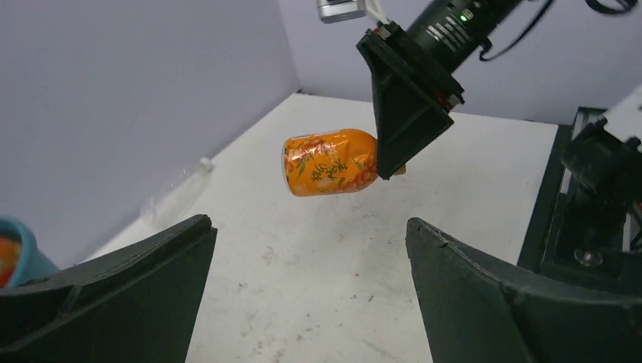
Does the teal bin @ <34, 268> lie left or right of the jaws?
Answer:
left
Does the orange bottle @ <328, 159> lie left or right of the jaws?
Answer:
right
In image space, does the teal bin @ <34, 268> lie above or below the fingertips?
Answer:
below
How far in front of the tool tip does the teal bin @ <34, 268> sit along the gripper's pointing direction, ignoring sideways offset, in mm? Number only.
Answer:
36
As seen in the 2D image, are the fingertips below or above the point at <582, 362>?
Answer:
above
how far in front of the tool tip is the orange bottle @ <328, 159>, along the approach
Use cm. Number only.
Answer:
13.1
